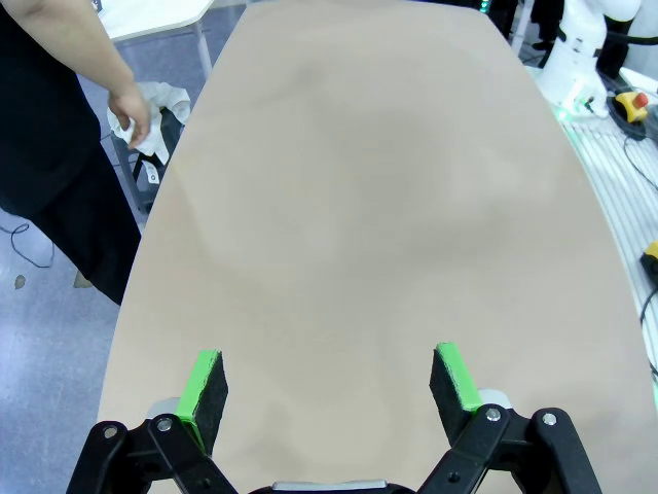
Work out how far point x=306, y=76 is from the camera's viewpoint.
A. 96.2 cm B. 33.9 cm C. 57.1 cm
C
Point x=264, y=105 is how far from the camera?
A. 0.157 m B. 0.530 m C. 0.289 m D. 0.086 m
B
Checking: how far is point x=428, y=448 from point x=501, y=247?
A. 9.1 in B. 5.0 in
A
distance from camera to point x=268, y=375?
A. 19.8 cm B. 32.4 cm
B
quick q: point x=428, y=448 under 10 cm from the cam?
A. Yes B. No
B
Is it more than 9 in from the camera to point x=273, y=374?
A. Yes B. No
A
